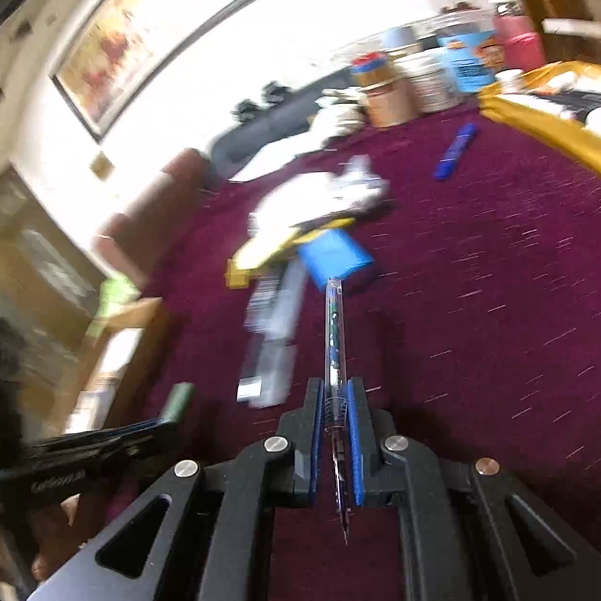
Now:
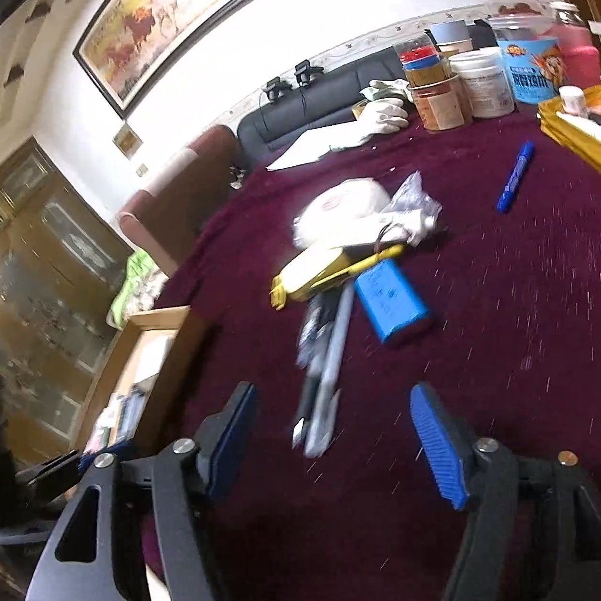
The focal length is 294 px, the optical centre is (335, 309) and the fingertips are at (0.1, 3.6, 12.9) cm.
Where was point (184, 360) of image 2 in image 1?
[152, 347]
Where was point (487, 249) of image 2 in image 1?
[430, 210]
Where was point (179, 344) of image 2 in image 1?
[148, 334]
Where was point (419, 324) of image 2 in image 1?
[362, 275]
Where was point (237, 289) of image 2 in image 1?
[202, 283]
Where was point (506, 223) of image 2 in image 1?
[448, 188]
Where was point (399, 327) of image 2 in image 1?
[341, 279]
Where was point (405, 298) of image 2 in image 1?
[347, 252]
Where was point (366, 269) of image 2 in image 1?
[314, 238]
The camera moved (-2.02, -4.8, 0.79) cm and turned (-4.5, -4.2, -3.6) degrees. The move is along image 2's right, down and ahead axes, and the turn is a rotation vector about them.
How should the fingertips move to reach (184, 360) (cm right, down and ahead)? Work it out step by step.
Same point in image 1: (152, 347)
Lens distortion: noticeable, but triangulation still works here
With the camera's turn undone = (152, 347) rotated by (4.5, 4.2, 3.6) degrees = (180, 312)
Disparity in y = 312 - 360 = -48 px
Pixels from centre = 312 - 309 = 3 px
Depth = (focal length × move down - pixels from centre × move ahead) / disparity = (294 × (-4.8) - 3 × 0.79) / (-48) = (-1411.2 - 2.37) / (-48) = -1413.57 / (-48) = 29.4 cm
Right of the camera ≈ -17.0 cm
Down from the camera ≈ 5.7 cm
From the fingertips = (right, down, depth) - fingertips = (-17.0, 5.7, 29.4) - (0.1, 3.6, 12.9) = (-17.1, 2.1, 16.5) cm
If I closed now, would that point be between the fingertips? no
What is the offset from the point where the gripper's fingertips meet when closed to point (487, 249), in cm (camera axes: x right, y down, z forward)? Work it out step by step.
Same point in image 1: (430, 210)
Lens distortion: noticeable, but triangulation still works here
With the camera's turn undone = (430, 210) rotated by (4.5, 4.2, 3.6) degrees = (465, 188)
Disparity in y = 188 - 249 = -61 px
Pixels from centre = 188 - 309 = -121 px
Depth = (focal length × move down - pixels from centre × move ahead) / disparity = (294 × (-4.8) - (-121) × 0.79) / (-61) = (-1411.2 - (-95.59)) / (-61) = -1315.61 / (-61) = 21.6 cm
Right of the camera ≈ 12.6 cm
Down from the camera ≈ -4.9 cm
From the fingertips = (right, down, depth) - fingertips = (12.6, -4.9, 21.6) - (0.1, 3.6, 12.9) = (12.5, -8.5, 8.7) cm
If I closed now, would that point be between the fingertips? no
